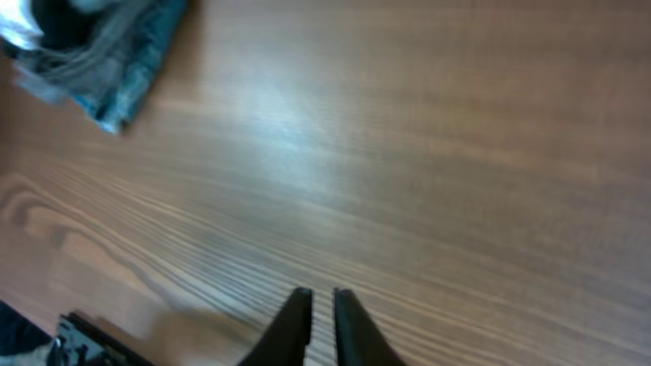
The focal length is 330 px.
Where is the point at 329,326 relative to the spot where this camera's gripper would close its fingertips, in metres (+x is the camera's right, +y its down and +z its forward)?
(0.007, 0.119, 0.255)

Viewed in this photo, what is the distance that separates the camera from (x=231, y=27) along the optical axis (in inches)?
17.42

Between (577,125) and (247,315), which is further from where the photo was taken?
(247,315)

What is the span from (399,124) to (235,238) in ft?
0.78

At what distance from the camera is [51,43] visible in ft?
1.36

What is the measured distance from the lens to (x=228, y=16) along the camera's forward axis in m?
0.45

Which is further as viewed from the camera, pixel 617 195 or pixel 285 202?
pixel 285 202

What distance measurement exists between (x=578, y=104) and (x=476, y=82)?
8.4cm

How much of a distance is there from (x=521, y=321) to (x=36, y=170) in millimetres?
781

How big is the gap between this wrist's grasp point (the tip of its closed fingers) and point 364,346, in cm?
3.6

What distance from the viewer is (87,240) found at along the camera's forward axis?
523 millimetres

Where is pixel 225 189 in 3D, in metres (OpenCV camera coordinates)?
(-0.124, 0.010, 0.422)

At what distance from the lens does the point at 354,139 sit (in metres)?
0.36

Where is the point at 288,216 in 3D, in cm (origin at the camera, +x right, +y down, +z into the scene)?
(-3.9, 3.9, 38.1)

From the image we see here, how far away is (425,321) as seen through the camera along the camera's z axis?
1.025 feet

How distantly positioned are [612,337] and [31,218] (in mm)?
830

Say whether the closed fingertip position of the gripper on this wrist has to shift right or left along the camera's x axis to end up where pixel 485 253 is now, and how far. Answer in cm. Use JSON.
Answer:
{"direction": "right", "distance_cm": 14.8}

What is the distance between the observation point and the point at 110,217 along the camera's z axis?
50.7cm

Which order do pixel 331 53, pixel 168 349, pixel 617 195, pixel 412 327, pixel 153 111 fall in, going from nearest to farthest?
pixel 617 195
pixel 412 327
pixel 331 53
pixel 168 349
pixel 153 111

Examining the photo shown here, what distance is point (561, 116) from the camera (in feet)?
0.93

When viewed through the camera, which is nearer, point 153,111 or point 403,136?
point 403,136

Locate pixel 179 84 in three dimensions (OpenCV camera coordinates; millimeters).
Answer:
(-205, -139, 472)

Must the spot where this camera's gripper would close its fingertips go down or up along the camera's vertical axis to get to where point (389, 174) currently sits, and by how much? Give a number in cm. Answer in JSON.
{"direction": "up", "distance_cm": 4.3}

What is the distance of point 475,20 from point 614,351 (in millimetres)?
306

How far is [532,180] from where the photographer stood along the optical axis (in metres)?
0.29

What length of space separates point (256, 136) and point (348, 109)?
12.1 centimetres

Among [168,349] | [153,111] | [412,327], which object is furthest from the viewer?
[153,111]
